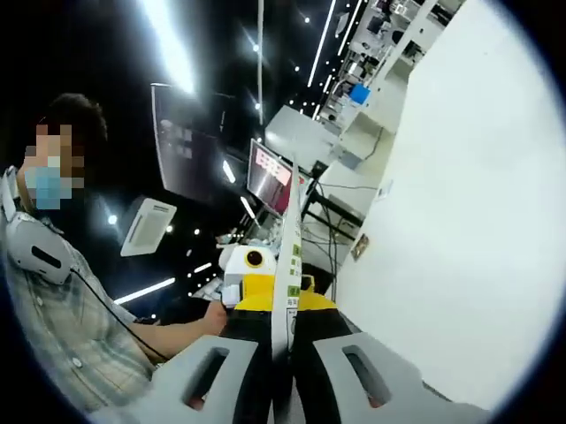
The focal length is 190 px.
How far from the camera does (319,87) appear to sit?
16.583 feet

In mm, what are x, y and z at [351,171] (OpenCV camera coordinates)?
(772, -426, 2036)

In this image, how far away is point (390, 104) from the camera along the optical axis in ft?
6.706

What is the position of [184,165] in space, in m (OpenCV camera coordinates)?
(-0.441, -0.190, 0.726)

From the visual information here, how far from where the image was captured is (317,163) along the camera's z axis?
15.186 ft

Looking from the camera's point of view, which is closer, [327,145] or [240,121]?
[240,121]

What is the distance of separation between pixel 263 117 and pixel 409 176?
456.5 centimetres

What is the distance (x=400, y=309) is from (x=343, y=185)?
6.271ft

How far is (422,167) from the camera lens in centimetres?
32.1

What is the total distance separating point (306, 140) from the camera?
4.473 metres

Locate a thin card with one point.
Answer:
(286, 256)

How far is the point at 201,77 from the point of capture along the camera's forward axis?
1.956 meters

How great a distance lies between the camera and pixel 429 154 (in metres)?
0.307

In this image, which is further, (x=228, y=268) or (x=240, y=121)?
(x=240, y=121)

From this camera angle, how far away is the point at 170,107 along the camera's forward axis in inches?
19.85

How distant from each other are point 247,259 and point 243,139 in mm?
4518

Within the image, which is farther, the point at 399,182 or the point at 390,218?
the point at 399,182

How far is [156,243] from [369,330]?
3.246m
